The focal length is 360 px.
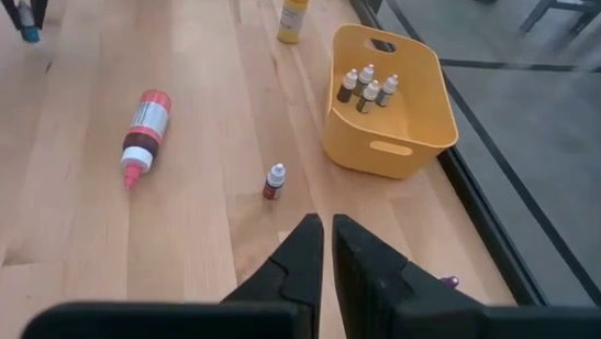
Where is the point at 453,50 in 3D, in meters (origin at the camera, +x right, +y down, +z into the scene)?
(1.054, -0.825, 2.531)

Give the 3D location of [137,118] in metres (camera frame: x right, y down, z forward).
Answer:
(-0.171, -0.054, 0.368)

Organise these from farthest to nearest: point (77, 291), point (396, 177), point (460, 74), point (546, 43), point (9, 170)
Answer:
1. point (546, 43)
2. point (460, 74)
3. point (396, 177)
4. point (9, 170)
5. point (77, 291)

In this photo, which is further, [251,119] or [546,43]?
[546,43]

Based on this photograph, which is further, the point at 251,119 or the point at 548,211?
the point at 548,211

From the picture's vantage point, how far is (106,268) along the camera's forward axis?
297 mm

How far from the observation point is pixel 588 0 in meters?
3.261

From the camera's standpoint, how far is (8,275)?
0.274 metres

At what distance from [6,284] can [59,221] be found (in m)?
0.063

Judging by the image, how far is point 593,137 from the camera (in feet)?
7.273

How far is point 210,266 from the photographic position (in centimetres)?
32.2

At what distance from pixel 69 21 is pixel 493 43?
2948mm

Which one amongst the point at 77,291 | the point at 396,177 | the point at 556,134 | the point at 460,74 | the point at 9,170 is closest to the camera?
the point at 77,291

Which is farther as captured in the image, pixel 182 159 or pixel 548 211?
pixel 548 211

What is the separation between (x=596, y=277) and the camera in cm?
152.8

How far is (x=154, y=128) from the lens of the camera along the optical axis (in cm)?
36.6

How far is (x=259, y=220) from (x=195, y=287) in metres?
0.092

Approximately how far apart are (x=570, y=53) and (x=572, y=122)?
101.5 cm

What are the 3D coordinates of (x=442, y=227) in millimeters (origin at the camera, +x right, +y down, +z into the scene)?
(164, 67, 421)

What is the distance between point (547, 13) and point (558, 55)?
74.4 cm

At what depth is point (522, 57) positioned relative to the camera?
268.5 centimetres

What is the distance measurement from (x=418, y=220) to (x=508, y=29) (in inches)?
126.14

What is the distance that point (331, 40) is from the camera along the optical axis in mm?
610
